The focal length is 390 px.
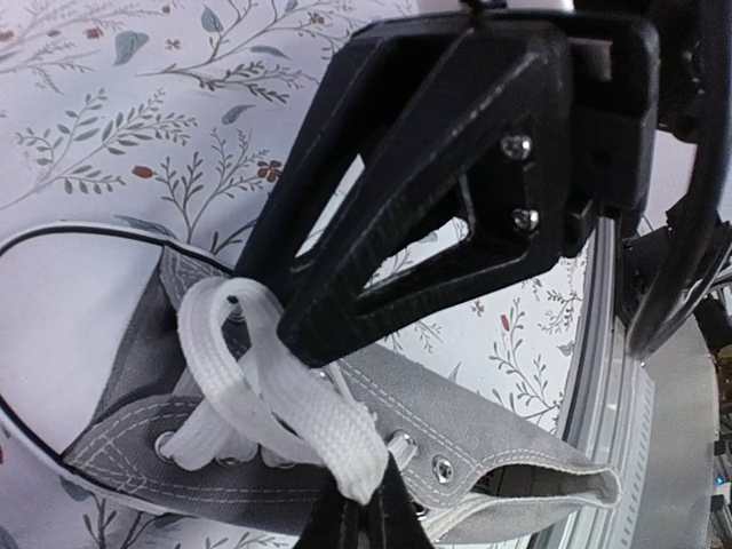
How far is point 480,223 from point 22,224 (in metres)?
0.17

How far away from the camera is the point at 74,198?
12.9 centimetres

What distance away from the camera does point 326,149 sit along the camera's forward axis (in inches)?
3.45

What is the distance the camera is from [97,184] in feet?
0.45

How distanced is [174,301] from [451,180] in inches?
3.06

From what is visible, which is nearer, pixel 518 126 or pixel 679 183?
pixel 518 126

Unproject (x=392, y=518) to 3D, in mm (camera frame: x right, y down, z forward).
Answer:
(6, 47, 63)

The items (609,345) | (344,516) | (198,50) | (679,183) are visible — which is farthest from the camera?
(679,183)

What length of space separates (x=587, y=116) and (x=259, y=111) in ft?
0.55

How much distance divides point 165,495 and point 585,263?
1.218ft

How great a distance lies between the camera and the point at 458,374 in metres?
0.20

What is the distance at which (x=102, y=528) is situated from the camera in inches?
3.67

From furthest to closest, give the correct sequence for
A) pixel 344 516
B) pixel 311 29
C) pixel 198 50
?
pixel 311 29, pixel 198 50, pixel 344 516

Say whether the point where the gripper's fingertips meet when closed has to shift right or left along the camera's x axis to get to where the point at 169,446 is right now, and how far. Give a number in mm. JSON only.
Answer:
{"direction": "left", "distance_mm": 47}

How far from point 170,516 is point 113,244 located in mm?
96

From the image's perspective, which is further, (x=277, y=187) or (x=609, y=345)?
(x=609, y=345)

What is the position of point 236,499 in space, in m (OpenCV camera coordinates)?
(-0.034, 0.062, 0.089)

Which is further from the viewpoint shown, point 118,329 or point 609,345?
point 609,345

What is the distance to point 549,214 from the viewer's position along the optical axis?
9.4 cm

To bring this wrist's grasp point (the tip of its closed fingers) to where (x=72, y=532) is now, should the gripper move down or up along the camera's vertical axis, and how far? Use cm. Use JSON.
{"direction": "down", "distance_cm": 3.8}

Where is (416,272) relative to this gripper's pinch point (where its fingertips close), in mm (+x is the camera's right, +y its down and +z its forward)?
(13, -51, 1)

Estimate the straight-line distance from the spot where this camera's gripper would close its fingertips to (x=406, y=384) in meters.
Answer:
0.04

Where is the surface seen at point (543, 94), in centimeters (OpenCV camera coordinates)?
(3.9, -3.7, 7.1)

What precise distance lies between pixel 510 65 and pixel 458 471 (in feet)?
0.38

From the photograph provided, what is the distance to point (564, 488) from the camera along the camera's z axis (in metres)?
0.13

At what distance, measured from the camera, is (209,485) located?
0.09 meters

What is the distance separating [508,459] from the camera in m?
0.13
